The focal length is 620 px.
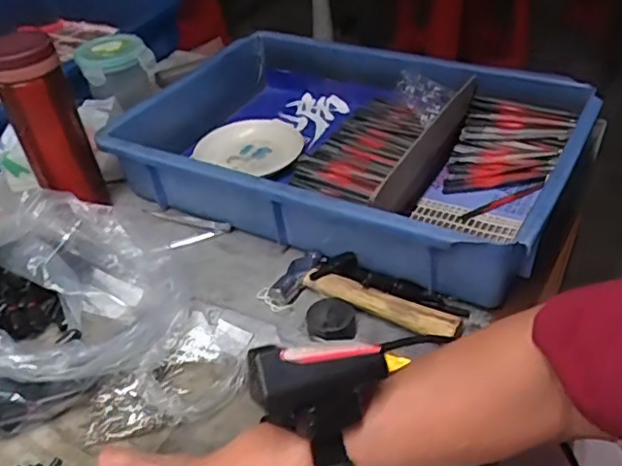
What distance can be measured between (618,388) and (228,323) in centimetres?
31.2

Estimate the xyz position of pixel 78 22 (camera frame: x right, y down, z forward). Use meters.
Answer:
(-0.400, -0.362, 1.084)

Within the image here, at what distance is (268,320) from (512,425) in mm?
236

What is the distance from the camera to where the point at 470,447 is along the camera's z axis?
0.343 m

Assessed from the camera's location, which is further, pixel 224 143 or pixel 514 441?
pixel 224 143

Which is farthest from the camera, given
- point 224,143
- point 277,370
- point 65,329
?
point 224,143

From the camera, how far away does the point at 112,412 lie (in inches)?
17.78

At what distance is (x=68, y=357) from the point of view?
1.447 feet

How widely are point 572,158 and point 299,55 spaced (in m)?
0.388

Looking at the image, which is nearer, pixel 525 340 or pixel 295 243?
pixel 525 340

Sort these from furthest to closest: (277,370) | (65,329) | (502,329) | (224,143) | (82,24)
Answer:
(82,24) > (224,143) > (65,329) > (502,329) > (277,370)

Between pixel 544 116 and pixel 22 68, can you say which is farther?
pixel 544 116

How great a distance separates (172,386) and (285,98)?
46.2 cm

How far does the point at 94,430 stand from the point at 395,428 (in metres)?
0.228

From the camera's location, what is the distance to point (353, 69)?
0.763 meters

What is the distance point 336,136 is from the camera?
0.679m

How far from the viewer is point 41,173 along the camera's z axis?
607 mm

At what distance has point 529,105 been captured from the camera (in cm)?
64.8

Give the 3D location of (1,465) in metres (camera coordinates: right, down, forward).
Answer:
(-0.214, 0.161, 0.438)

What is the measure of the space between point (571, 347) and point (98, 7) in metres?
1.017

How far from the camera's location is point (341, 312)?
492 mm

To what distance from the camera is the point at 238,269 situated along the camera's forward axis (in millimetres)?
572

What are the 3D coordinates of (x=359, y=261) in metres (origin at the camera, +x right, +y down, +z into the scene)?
(0.042, 0.025, 0.543)
